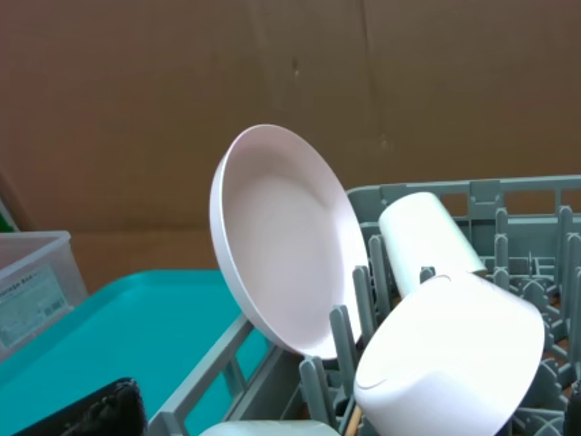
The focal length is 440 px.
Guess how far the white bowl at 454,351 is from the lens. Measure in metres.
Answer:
Looks like 0.208 metres.
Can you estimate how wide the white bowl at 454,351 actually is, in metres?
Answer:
It's about 0.101 metres across.
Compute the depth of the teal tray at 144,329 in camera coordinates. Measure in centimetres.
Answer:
The depth is 48.1 centimetres.
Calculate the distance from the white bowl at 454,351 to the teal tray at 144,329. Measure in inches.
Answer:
I'd say 15.4 inches.
